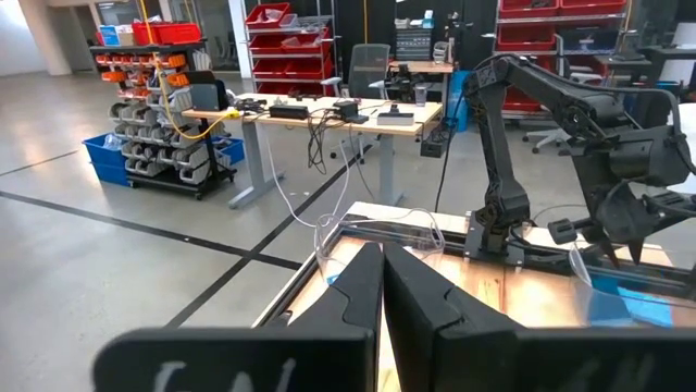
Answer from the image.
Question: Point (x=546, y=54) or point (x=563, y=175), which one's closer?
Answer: Point (x=563, y=175)

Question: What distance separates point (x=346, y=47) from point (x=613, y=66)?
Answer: Roughly 10.3ft

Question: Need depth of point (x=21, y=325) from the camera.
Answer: Roughly 6.0ft

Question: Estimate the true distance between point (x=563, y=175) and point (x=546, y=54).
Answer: Roughly 4.8ft

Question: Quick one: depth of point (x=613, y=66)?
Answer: Roughly 10.5ft

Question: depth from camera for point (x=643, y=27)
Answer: Roughly 10.7ft

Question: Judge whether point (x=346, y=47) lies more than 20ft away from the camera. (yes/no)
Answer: No

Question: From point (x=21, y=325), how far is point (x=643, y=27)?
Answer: Roughly 17.1ft

